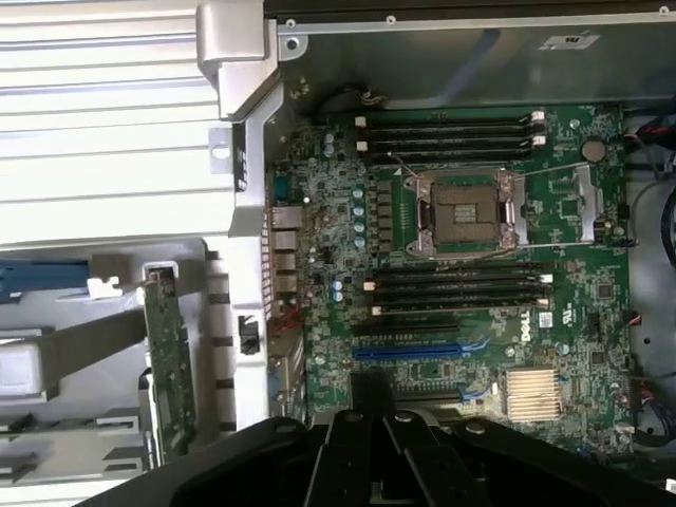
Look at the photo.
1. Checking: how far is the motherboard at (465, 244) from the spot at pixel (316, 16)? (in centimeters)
22.0 cm
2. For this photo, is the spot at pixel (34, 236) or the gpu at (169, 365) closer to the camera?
the gpu at (169, 365)
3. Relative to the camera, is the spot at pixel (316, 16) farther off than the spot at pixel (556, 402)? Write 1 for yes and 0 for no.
0
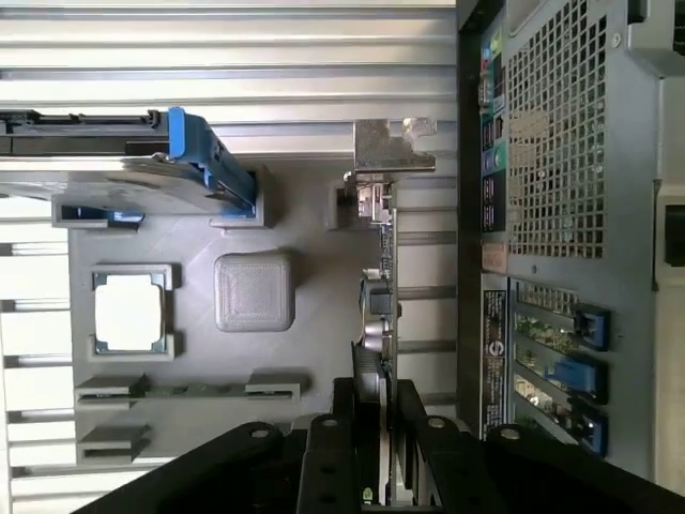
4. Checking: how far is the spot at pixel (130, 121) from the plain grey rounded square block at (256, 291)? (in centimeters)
7.1 cm
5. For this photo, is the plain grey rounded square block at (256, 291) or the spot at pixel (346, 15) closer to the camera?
the plain grey rounded square block at (256, 291)
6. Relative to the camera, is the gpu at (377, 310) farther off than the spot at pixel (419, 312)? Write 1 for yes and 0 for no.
0
